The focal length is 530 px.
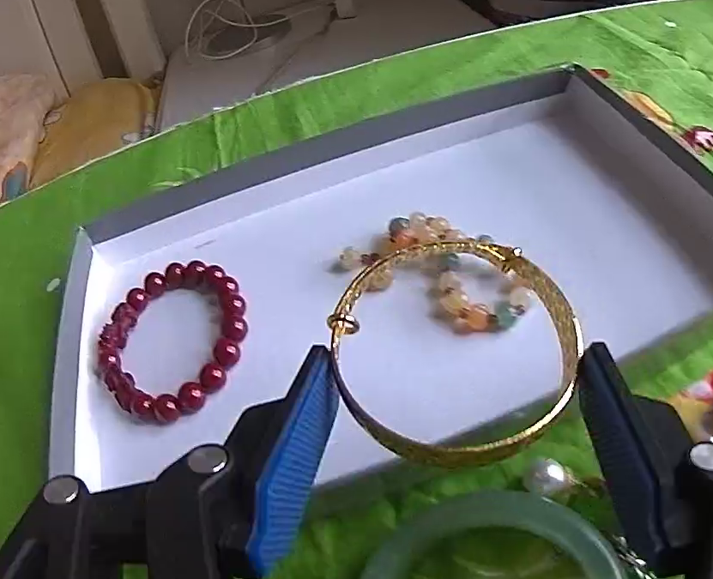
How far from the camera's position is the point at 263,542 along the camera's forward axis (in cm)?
7.2

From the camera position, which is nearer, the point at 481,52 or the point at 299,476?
the point at 299,476

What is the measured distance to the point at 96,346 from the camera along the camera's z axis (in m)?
0.228

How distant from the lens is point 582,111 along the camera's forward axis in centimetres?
26.1

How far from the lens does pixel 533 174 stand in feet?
0.817

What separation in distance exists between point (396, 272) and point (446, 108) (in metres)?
0.099

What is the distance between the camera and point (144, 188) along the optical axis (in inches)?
12.61

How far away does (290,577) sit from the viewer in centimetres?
15.7

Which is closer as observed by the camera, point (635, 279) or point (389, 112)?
point (635, 279)

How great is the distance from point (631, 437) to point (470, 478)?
0.301 ft

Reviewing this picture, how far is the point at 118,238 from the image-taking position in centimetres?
26.2

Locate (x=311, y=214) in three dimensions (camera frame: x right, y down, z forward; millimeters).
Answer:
(-23, -37, 262)

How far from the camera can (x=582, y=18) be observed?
362 millimetres

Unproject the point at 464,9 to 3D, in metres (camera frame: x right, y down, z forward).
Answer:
(0.163, -0.454, 0.756)

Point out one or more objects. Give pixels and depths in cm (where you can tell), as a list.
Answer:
- white tray [633,212]: 21.9 cm
- gold bangle [457,347]

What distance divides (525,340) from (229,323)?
0.390ft

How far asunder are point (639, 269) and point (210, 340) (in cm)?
18.7

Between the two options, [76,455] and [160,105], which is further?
[160,105]
